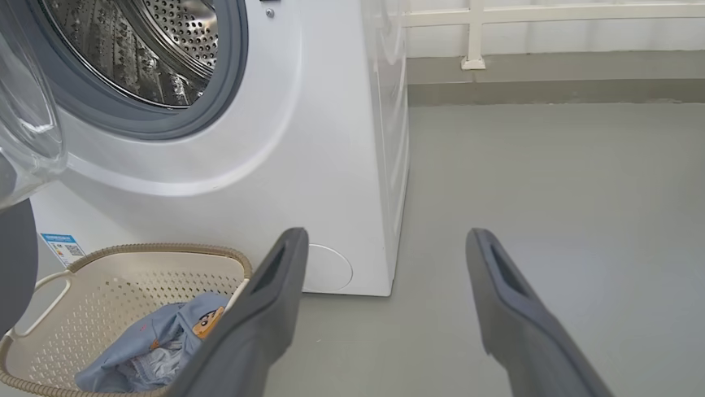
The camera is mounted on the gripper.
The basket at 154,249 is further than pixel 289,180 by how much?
0.102 m
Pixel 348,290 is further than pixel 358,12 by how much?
0.243 m
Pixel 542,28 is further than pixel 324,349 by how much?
0.567 m
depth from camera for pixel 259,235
0.570 m
